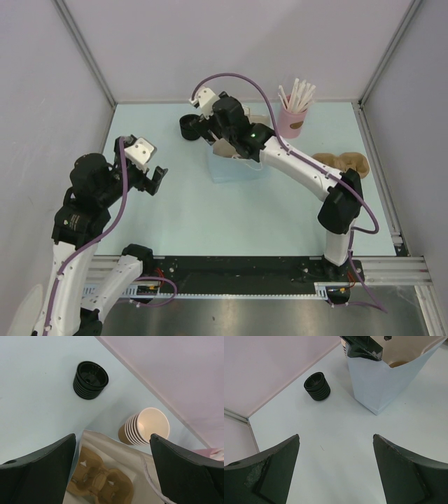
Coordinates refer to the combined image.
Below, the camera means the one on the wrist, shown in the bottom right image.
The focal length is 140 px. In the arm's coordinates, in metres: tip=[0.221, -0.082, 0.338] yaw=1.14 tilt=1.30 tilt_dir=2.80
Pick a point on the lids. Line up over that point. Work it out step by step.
Lids: pixel (317, 386)
Spot straight below the gripper: (368, 465)
Offset right in the image ≈ -0.150 m
Offset up in the image ≈ 0.273 m
Image right, in the arm's axes = (cos(yaw), sin(yaw)) = (cos(1.14), sin(1.14)) = (0.418, 0.909)
Image up, in the arm's axes = (-sin(yaw), cos(yaw)) = (-0.909, 0.418)
Move = offset right × image right + offset up × image up = -0.150 × (0.418, 0.909) + 0.273 × (-0.909, 0.418) = (-0.311, -0.022) m
New position = tip + move = (0.221, -0.082) + (-0.311, -0.022) = (-0.090, -0.104) m
Length of the move = √((-0.311)² + (-0.022)²) = 0.312 m
Lined up to begin with (within 0.02 m)? 0.312 ≥ 0.02, so no
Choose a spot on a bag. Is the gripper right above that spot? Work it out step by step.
Bag: pixel (378, 382)
Spot straight below the gripper: (368, 465)
Offset right in the image ≈ 0.058 m
Offset up in the image ≈ 0.163 m
Image right, in the arm's axes = (cos(yaw), sin(yaw)) = (cos(1.14), sin(1.14)) = (0.418, 0.909)
Image up, in the arm's axes = (-sin(yaw), cos(yaw)) = (-0.909, 0.418)
Move = offset right × image right + offset up × image up = 0.058 × (0.418, 0.909) + 0.163 × (-0.909, 0.418) = (-0.124, 0.121) m
New position = tip + move = (0.221, -0.082) + (-0.124, 0.121) = (0.097, 0.039) m
Length of the move = √((-0.124)² + 0.121²) = 0.173 m
Lined up (within 0.02 m)? 0.173 ≥ 0.02, so no
